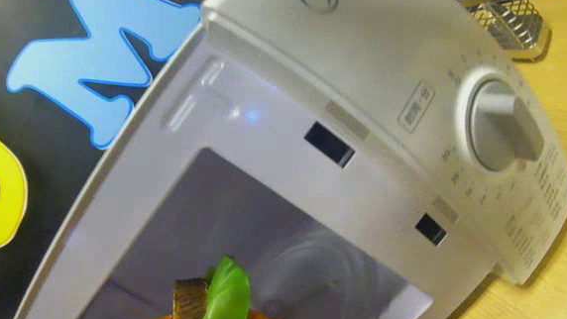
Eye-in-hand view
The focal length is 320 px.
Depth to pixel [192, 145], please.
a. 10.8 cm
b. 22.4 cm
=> a.
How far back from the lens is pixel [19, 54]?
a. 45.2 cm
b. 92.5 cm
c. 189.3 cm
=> a.
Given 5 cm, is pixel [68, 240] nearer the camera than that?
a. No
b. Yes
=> a.
